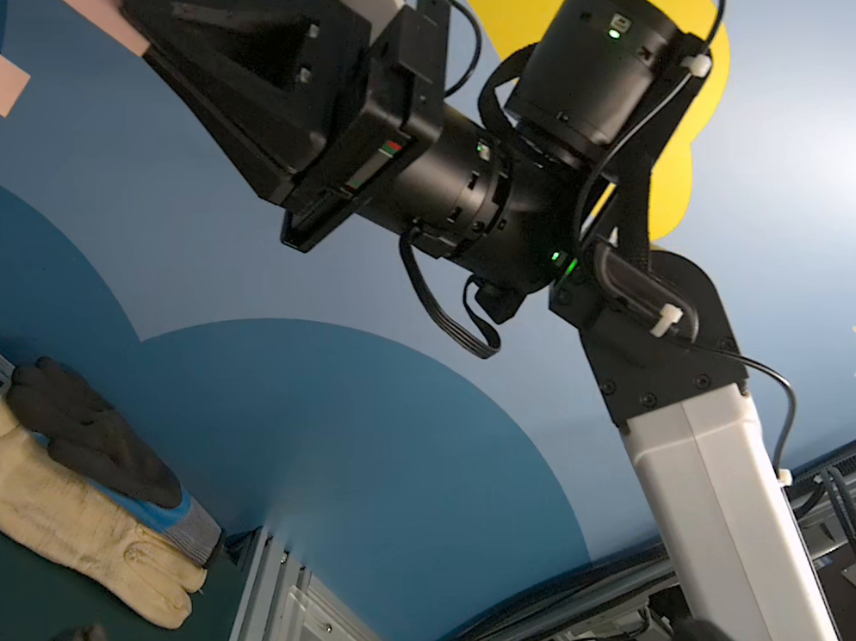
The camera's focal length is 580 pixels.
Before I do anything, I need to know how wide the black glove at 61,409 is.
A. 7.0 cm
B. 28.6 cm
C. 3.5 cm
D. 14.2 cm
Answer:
A
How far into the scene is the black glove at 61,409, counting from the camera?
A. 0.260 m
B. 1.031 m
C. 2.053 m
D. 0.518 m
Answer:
D
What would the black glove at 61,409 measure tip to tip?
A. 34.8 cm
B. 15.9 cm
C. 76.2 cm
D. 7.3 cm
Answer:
B
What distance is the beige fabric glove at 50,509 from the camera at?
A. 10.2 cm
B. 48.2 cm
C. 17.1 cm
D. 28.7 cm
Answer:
B
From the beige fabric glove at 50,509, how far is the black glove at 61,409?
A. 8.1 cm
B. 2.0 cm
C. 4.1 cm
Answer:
A
